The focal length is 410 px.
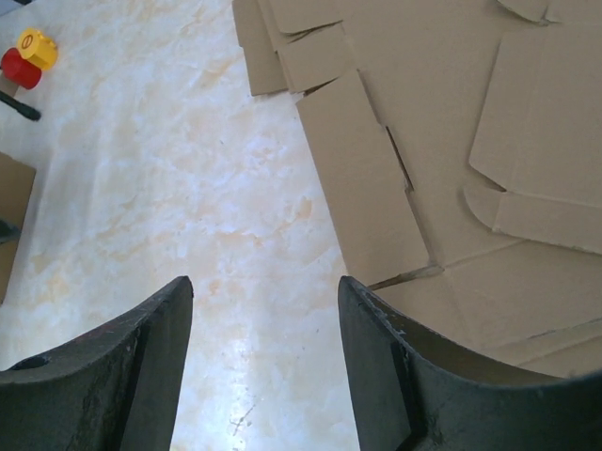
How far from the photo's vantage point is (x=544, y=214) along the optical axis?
263mm

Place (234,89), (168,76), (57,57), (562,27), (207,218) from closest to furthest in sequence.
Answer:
(562,27) → (207,218) → (234,89) → (168,76) → (57,57)

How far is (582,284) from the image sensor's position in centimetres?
25.1

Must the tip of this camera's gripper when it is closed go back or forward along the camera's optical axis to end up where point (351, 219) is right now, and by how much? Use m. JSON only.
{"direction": "forward", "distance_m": 0.163}

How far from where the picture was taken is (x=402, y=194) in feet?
0.98

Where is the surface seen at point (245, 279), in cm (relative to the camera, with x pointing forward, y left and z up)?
(36.9, 5.2, -4.9)

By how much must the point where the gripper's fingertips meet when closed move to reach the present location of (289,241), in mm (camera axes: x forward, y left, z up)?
(214, -2, 7)

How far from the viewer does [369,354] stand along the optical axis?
104 millimetres

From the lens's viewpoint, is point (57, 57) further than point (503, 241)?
Yes

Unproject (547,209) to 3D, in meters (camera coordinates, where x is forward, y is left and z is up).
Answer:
(0.263, -0.154, 0.010)

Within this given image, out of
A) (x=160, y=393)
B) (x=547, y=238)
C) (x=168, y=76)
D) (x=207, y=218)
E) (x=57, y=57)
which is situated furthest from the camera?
(x=57, y=57)

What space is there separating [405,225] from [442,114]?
0.306 ft

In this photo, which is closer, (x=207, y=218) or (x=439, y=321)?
(x=439, y=321)

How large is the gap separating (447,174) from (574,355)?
13.8cm

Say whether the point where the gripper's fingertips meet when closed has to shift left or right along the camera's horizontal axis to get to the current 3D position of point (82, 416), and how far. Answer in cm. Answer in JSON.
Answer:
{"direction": "left", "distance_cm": 2.0}

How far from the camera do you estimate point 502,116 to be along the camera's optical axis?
287 millimetres

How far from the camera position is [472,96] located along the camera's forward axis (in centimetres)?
30.9

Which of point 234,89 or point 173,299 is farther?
point 234,89

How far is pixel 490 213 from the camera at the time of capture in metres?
0.27

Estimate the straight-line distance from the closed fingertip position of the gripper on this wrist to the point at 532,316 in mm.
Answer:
192

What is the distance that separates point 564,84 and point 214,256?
0.31m

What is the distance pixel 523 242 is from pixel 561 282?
31 mm

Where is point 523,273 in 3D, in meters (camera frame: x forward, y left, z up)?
(0.264, -0.140, -0.031)

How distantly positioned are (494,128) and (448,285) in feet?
0.37

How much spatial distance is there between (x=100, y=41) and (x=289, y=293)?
0.47 metres

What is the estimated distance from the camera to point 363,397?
0.363ft

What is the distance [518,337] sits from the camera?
10.09 inches
